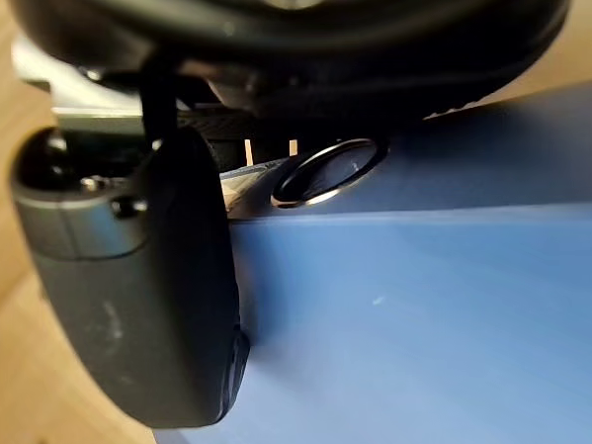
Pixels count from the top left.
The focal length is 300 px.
- est. distance the point at column 496, row 318 to the blue folder at column 424, row 316 (centimetres): 1.4
- est. distance the point at column 196, row 346 to the point at column 228, row 46 (centimetres): 5.6
- est. distance the point at column 118, row 202 to the point at column 158, row 314 (centimetres): 2.2
- est. distance the point at column 564, row 253 to the point at column 140, row 147 (centimetres): 6.6
- the blue folder at column 424, row 316 camera depth (centimetres): 6.3
- the point at column 118, row 202 observed depth (centimetres): 4.5
- camera depth of the point at column 564, row 253 (centimetres): 3.8
- depth reading for the point at column 140, row 147 (centimetres): 5.3
